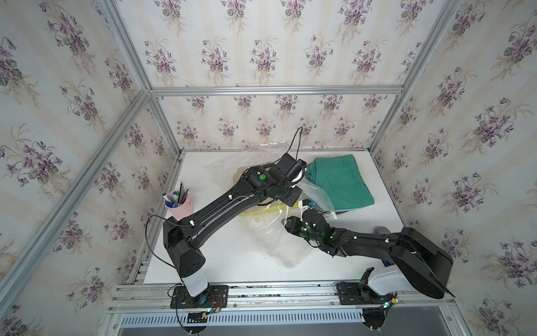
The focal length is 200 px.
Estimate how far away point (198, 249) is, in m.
0.446
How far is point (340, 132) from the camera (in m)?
1.203
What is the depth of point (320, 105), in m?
1.066
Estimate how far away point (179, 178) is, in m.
1.102
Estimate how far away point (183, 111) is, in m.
1.064
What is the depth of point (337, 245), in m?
0.624
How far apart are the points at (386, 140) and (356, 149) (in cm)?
17.6
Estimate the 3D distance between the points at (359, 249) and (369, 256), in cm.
3.1
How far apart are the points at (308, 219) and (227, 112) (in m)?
0.721
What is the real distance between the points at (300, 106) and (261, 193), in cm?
73.0
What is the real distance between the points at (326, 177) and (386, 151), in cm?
47.1
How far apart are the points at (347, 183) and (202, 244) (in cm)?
72.0
